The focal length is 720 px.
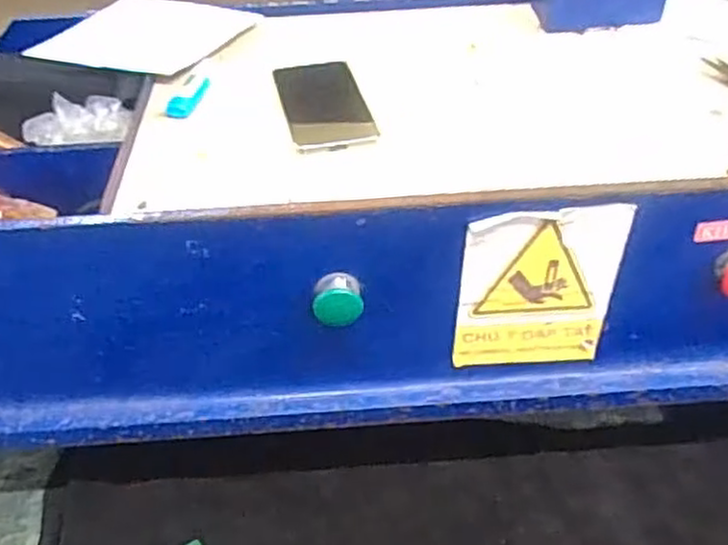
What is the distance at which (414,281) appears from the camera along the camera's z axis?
591mm

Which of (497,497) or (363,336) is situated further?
(497,497)

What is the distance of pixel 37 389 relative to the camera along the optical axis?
2.109ft

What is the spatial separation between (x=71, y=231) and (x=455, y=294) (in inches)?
12.05

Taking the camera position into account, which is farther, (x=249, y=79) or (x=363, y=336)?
(x=249, y=79)

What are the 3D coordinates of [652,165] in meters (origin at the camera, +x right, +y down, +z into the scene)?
(0.232, -0.086, 0.587)

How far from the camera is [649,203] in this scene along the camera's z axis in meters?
0.555

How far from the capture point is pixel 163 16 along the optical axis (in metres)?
0.827

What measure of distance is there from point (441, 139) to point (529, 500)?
0.359 m

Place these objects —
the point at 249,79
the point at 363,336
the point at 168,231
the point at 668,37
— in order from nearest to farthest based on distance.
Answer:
1. the point at 168,231
2. the point at 363,336
3. the point at 249,79
4. the point at 668,37

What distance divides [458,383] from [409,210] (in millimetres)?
191

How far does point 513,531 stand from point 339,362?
233mm

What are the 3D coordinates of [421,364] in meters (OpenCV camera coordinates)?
(0.051, 0.082, 0.645)

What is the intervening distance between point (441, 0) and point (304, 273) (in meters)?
0.470

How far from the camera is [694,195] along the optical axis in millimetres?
555

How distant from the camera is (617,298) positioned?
2.029 feet

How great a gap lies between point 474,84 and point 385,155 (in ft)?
0.561

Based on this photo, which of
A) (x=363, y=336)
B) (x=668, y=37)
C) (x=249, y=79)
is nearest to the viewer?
(x=363, y=336)

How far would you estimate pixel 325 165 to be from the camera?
0.587 meters

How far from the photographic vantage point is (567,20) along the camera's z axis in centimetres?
80.6

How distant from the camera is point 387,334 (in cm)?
62.6

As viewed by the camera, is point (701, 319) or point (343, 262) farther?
point (701, 319)

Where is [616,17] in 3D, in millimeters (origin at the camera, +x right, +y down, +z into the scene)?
(280, -283, 802)
